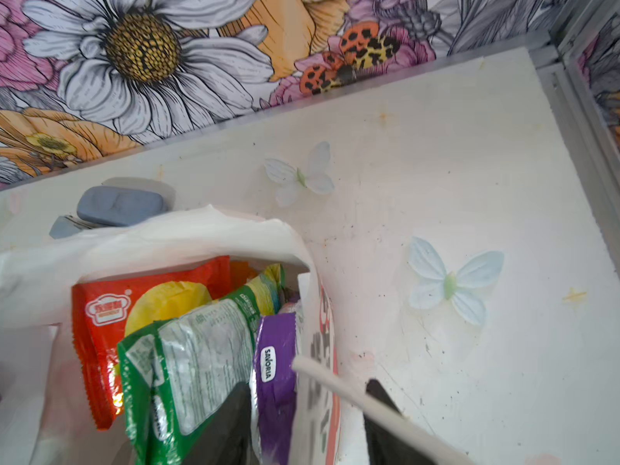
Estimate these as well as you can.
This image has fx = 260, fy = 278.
Find the real distance, not the image one, between the surface at column 384, row 143 and the surface at column 391, row 130.
22 mm
Guess how far the surface at column 80, row 90 is from the lens.
386 mm
How far are the surface at column 80, row 90 and the surface at column 28, row 188 from each other?
283 mm
What is the distance between the camera and the surface at column 515, row 374?
276 mm
The surface at column 28, row 188 is how far from the camera?
516 mm
camera to the surface at column 229, row 291 distance pls
192 mm
Estimate the camera's range to the surface at column 391, row 130.
384 mm
